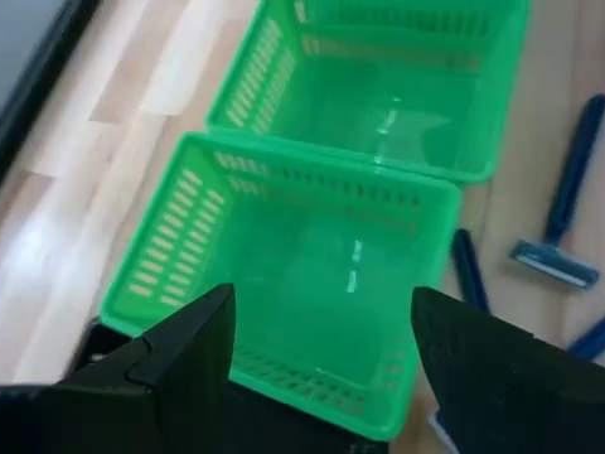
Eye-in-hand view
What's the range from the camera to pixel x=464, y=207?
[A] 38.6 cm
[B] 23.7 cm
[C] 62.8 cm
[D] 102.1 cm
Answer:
B
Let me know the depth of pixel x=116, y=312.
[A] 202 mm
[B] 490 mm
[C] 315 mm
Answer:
A
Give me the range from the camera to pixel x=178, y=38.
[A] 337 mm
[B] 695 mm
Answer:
A
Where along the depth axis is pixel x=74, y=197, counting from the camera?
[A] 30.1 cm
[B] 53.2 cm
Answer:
A
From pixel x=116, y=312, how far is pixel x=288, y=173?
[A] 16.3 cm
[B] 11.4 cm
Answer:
B
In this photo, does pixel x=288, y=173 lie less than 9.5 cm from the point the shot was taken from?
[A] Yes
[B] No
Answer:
B
